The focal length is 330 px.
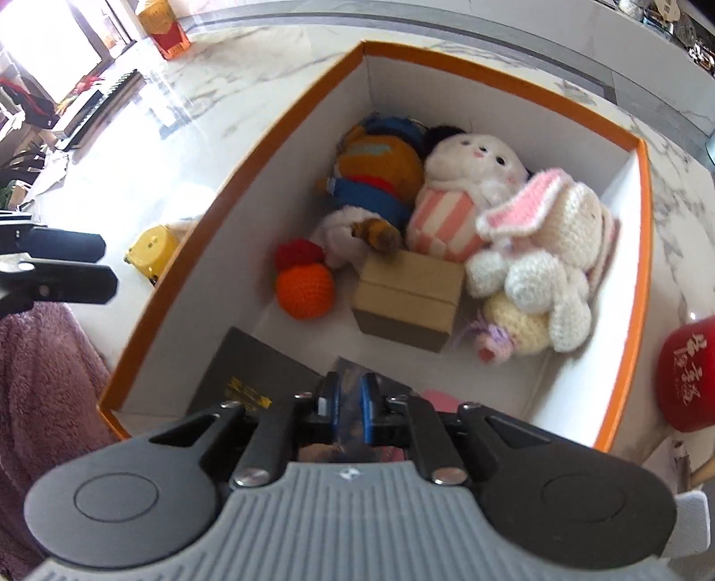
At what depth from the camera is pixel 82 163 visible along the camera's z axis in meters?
0.396

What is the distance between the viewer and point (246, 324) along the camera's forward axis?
0.769 feet

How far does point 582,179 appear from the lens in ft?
0.650

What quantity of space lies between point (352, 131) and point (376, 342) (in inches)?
6.42

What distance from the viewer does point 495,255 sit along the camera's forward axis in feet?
0.576

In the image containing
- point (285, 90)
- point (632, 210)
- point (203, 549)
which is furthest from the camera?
point (285, 90)

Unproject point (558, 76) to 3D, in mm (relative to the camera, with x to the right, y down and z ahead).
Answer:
(767, -840, 857)

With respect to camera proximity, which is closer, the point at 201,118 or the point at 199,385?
the point at 199,385

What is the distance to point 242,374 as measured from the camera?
0.676 feet

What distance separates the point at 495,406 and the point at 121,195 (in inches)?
18.39

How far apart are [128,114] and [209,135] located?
10.08 inches

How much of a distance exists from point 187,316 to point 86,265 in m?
0.066

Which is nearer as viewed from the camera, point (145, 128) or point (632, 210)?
point (632, 210)

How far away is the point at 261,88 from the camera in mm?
361

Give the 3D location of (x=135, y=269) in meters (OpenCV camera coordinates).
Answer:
(-0.227, -0.033, 0.295)

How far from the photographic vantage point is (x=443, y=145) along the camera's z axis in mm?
212

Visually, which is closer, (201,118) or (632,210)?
(632,210)

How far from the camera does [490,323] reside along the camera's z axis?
189 millimetres

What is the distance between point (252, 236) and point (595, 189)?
25.4cm

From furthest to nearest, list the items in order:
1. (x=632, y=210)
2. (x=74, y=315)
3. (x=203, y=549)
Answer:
(x=74, y=315)
(x=632, y=210)
(x=203, y=549)

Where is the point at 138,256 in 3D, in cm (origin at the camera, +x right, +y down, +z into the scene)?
(-20.7, -4.4, 27.4)

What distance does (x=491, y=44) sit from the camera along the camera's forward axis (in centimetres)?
94.4

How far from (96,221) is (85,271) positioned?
321 millimetres
